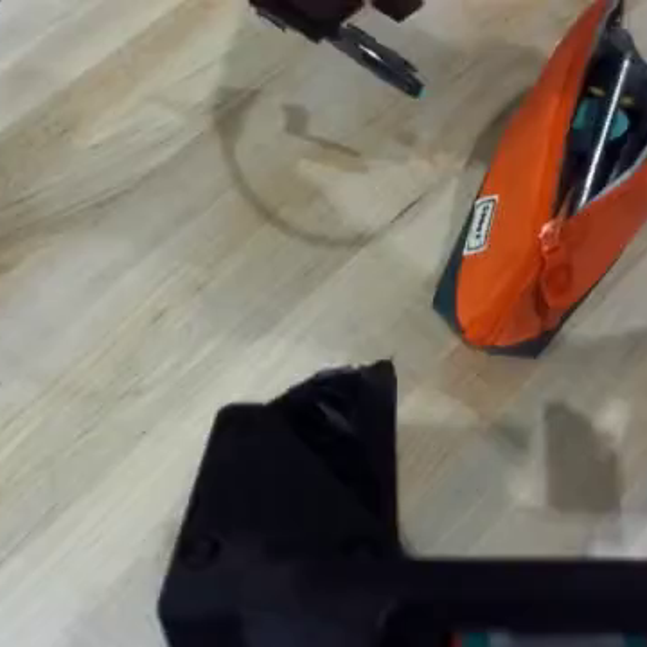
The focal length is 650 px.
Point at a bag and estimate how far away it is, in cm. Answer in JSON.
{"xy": [534, 252], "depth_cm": 34.2}
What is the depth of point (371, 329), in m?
0.421
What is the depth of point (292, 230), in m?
0.435
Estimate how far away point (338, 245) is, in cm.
43.4
